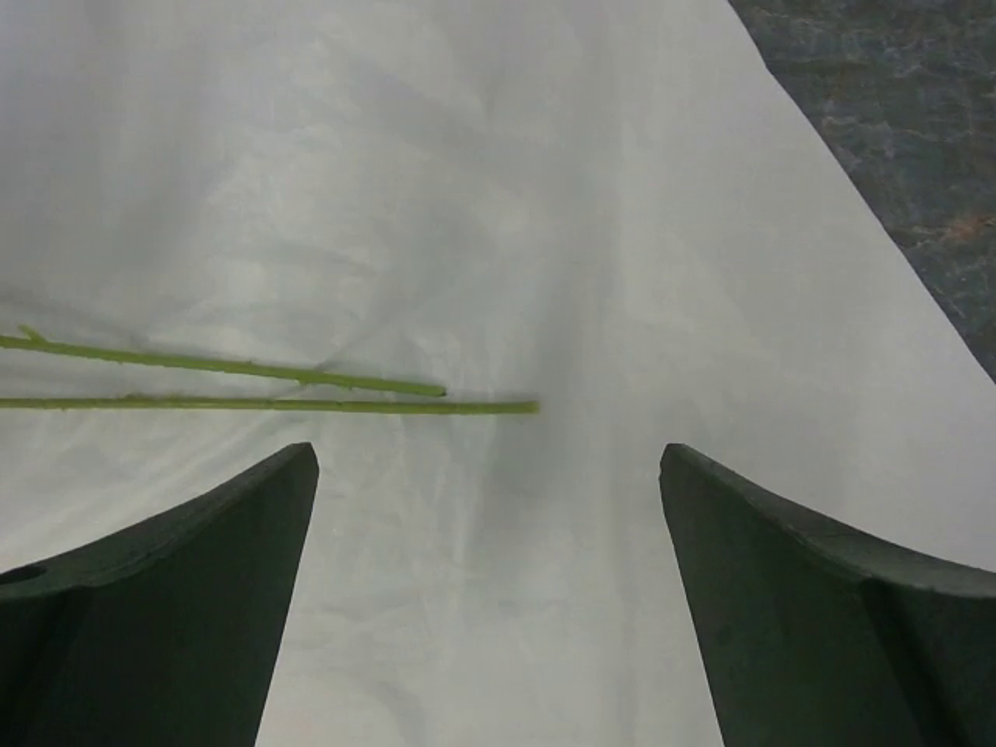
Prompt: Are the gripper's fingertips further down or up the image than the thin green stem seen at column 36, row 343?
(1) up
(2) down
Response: (2)

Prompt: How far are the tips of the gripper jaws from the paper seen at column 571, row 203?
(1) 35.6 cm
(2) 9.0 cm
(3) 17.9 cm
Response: (3)

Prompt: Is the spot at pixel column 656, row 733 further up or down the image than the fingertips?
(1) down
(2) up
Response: (1)

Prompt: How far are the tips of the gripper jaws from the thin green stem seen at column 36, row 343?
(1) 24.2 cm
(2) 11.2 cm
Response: (1)

